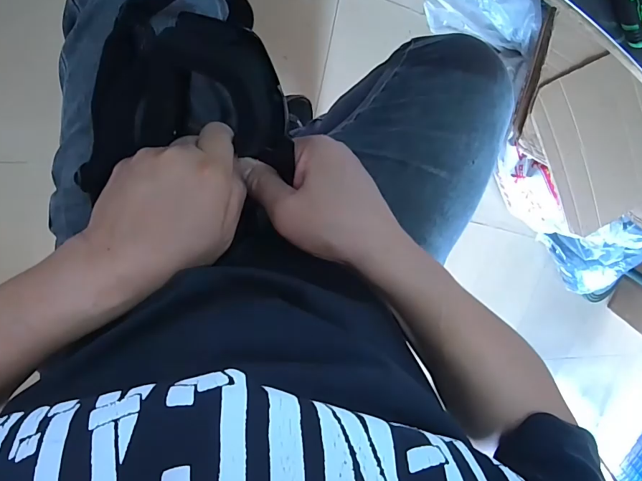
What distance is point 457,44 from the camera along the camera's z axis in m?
0.448

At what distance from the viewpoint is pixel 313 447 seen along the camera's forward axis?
0.170 m

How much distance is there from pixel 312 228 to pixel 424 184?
180 mm

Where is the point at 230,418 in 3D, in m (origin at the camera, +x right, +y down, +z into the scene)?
(-0.036, 0.073, 0.168)

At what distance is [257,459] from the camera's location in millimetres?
157

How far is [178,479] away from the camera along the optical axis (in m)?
0.135

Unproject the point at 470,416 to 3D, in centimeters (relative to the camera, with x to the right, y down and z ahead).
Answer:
(11.9, 12.8, 30.5)

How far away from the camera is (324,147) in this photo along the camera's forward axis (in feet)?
0.950

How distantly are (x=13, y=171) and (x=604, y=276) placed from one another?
173.6 centimetres

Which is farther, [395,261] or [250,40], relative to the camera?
[395,261]

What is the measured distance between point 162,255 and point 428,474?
18.6 cm

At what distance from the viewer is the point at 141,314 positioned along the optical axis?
0.233 m

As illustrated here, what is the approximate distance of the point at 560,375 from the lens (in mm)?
1841

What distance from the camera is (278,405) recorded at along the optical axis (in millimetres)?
183

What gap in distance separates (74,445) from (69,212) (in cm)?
23.4

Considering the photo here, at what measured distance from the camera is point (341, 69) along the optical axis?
1.291 metres

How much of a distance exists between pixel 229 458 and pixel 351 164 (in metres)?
0.203

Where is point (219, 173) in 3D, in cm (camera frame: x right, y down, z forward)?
(-6.0, -4.1, 26.0)

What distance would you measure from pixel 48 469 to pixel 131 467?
3.8 cm
